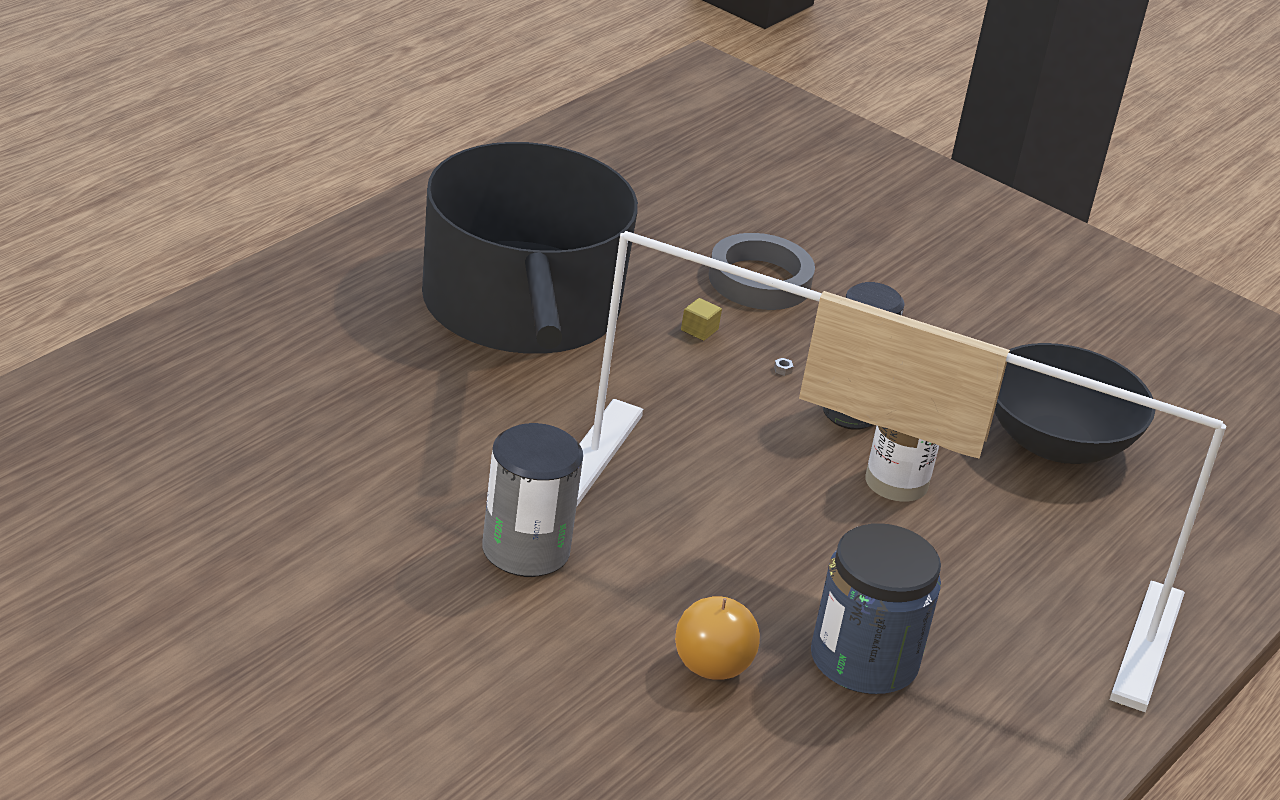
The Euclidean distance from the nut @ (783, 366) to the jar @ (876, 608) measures 0.5m.
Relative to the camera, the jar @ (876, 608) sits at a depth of 1.8m.
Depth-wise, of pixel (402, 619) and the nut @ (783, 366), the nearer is pixel (402, 619).
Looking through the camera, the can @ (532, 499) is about 1.9m away.
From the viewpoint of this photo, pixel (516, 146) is 2.3m away.
